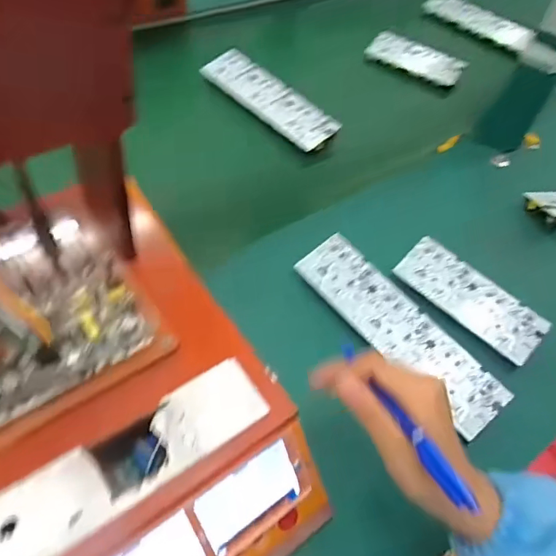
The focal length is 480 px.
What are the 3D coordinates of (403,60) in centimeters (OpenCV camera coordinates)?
(21.3, -36.9, 81.3)

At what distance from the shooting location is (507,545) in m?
0.310

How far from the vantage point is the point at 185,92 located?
2.476 ft

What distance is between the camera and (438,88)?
31.30 inches

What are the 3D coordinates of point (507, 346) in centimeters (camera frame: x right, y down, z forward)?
(23.2, 6.9, 48.4)

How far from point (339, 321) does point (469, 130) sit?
1.438ft

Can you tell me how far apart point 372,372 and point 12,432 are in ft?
0.781

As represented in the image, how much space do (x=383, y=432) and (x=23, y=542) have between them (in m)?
0.227

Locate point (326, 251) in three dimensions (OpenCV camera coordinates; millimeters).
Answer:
(53, -28, 523)

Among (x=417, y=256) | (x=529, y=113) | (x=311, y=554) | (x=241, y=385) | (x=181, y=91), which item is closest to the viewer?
(x=241, y=385)

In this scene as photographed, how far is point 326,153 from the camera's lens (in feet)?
2.194

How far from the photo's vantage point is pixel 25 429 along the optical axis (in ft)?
1.028

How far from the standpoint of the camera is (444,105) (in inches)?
31.19

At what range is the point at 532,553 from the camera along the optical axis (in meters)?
0.305

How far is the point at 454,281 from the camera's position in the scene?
1.711 ft

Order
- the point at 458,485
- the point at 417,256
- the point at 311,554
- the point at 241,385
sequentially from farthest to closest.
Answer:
the point at 417,256 → the point at 311,554 → the point at 241,385 → the point at 458,485

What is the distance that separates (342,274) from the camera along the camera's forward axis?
511 millimetres

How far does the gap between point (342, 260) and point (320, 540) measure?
272 mm

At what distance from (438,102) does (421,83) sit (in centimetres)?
4.6

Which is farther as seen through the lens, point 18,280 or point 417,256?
point 417,256

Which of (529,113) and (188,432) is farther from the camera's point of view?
(529,113)

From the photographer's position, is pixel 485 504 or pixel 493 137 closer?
pixel 485 504

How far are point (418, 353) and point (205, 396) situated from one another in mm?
223
